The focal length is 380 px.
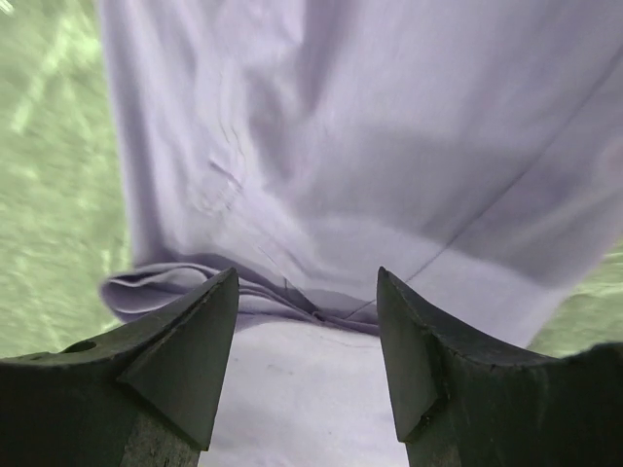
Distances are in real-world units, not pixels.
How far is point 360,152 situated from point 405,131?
0.022 m

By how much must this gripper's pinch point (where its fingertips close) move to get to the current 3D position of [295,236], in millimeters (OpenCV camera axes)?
(-7, -16, 58)

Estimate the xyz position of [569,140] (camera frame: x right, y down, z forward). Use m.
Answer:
(0.101, -0.037, 0.153)

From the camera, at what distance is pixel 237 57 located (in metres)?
0.169

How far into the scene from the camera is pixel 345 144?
17.6 cm

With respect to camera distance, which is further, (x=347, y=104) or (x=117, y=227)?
(x=117, y=227)

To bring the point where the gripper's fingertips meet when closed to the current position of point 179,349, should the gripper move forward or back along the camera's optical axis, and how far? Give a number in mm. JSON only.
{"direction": "back", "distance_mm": 61}

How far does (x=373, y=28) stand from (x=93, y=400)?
15.2cm

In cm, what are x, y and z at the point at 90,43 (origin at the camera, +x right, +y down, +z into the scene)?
(-11.1, -9.1, 18.3)

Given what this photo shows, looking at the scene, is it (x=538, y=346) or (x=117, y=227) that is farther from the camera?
(x=117, y=227)

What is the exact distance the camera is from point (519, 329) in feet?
0.655

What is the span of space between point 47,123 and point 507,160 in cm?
23.9

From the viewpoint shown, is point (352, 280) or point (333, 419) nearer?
point (352, 280)

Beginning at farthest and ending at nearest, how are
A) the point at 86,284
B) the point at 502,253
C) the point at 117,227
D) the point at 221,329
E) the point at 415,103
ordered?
1. the point at 86,284
2. the point at 117,227
3. the point at 502,253
4. the point at 415,103
5. the point at 221,329

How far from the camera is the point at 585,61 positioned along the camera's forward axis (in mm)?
139

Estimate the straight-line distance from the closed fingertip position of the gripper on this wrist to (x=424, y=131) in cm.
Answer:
8.1

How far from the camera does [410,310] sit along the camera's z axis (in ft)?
0.324

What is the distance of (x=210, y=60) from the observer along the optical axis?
173mm

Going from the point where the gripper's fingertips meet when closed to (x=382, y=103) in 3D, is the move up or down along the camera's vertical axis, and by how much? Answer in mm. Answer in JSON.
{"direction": "up", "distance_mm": 73}

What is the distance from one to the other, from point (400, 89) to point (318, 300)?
12.3cm

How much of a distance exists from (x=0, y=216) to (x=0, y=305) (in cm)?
9.7

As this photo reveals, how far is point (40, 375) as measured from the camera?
0.150ft

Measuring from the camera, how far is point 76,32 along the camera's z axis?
18.2cm

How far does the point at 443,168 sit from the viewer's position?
0.559ft

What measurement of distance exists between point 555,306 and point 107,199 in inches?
9.98

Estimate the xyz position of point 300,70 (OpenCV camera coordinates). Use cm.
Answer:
(-0.8, -7.0, 16.5)

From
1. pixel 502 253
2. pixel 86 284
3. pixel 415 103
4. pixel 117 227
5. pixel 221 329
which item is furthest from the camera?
pixel 86 284
